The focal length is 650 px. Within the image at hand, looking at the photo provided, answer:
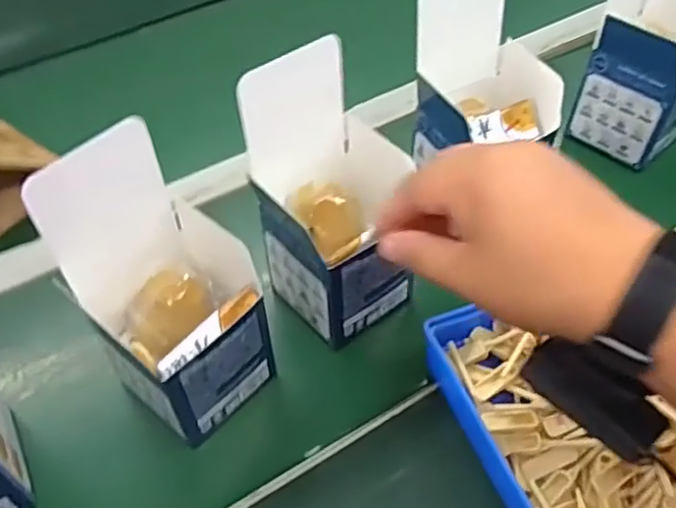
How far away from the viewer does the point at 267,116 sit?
16.52 inches

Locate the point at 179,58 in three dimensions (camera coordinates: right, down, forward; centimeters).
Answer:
(-19.1, -23.2, 80.1)

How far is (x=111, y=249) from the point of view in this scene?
398mm

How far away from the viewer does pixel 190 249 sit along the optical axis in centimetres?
43.6

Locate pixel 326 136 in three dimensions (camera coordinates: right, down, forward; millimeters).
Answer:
(-8, -81, 463)

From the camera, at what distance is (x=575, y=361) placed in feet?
0.952

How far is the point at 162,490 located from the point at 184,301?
0.560 ft

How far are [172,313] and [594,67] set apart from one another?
425 millimetres

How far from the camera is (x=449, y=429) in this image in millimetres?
430

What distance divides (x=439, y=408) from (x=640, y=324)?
200mm

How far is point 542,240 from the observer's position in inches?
11.24

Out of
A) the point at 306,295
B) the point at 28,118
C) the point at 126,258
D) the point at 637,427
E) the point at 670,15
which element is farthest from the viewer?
the point at 28,118

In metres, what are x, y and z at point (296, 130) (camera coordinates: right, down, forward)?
(-0.027, -0.082, 0.443)

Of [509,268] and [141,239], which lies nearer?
[509,268]

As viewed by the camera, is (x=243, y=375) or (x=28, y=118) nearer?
(x=243, y=375)

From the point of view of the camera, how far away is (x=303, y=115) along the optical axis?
44.0 centimetres

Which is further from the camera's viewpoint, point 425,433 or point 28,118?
point 28,118

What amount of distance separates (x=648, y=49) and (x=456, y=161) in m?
0.318

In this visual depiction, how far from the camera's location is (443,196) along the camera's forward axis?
30.9cm

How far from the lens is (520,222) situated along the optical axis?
0.949 ft

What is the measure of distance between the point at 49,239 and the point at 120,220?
4.6cm

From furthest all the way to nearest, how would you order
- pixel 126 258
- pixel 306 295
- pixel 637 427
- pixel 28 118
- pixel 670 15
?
pixel 28 118
pixel 670 15
pixel 306 295
pixel 126 258
pixel 637 427

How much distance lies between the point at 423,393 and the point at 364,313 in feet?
0.234
